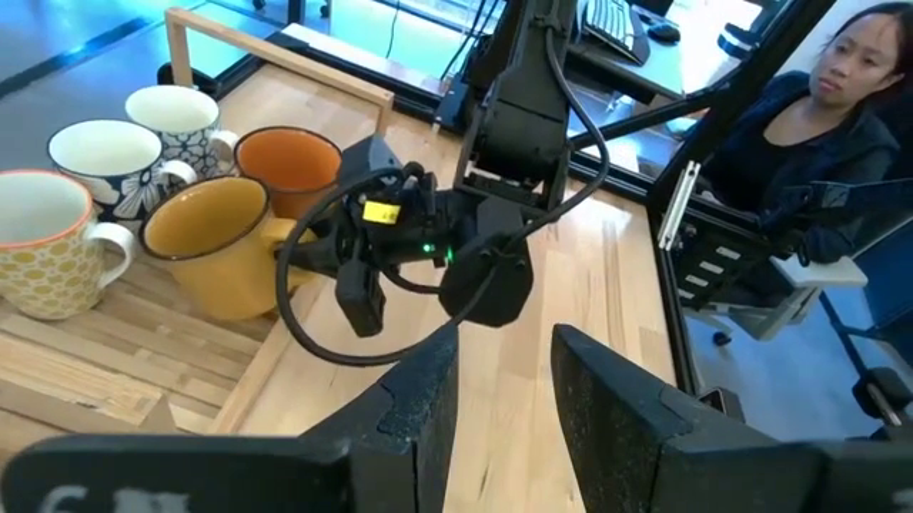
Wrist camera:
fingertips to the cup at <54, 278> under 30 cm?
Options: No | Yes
No
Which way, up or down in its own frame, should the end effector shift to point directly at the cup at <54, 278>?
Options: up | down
down
